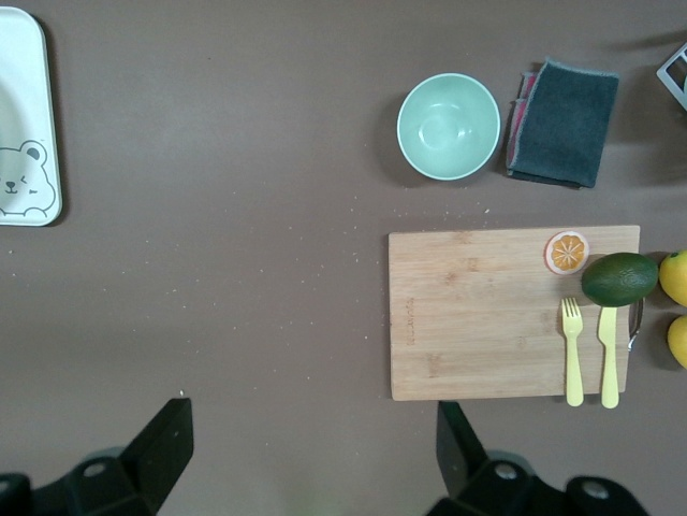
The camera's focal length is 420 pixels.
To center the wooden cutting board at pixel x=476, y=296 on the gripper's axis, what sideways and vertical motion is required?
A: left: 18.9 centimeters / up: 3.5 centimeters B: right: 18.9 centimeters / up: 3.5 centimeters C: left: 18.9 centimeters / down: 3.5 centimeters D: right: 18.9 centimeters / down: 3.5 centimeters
D
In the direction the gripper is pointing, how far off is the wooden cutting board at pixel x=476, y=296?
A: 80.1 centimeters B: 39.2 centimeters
B
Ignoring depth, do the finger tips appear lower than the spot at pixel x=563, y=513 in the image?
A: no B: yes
A
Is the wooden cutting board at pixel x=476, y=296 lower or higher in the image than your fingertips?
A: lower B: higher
B
